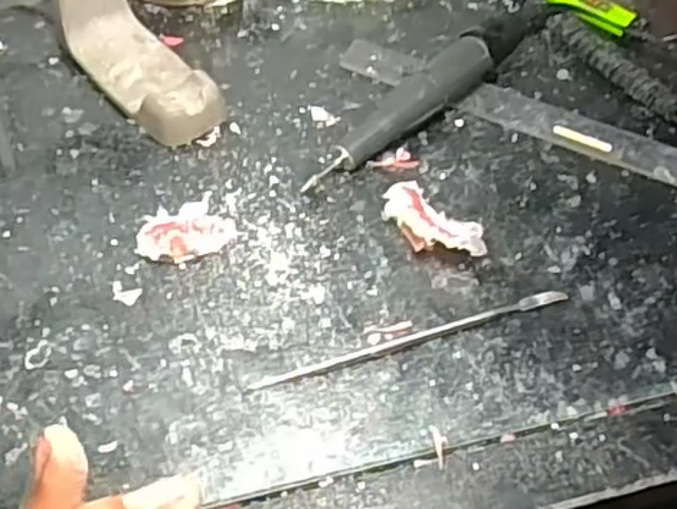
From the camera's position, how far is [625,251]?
1.375ft

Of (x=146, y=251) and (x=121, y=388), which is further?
(x=146, y=251)

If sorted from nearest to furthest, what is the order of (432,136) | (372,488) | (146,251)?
(372,488) < (146,251) < (432,136)

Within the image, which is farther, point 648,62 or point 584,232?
point 648,62

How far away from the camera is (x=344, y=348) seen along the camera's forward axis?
38.1cm

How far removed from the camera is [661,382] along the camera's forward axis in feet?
1.245

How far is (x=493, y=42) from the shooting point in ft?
1.527

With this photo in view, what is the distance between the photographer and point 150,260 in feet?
1.328

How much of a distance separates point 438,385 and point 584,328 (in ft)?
0.260

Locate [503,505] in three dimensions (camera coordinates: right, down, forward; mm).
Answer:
(69, 103, 348)

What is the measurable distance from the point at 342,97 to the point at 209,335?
0.564ft

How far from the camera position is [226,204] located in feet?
1.400

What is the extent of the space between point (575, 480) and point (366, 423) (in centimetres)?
9.1

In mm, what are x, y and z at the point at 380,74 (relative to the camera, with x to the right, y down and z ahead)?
(26, -111, 486)

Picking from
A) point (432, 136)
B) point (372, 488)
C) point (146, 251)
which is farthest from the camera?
point (432, 136)

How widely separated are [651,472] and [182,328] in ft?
0.713

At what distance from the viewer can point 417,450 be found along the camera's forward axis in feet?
1.174

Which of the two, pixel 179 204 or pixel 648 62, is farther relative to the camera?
pixel 648 62

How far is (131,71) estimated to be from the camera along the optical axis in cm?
46.9

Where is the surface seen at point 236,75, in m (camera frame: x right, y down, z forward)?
(-0.062, -0.109, 0.483)

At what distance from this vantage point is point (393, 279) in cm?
40.5

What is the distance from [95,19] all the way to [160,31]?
0.045 m

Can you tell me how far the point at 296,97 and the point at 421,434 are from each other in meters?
0.214
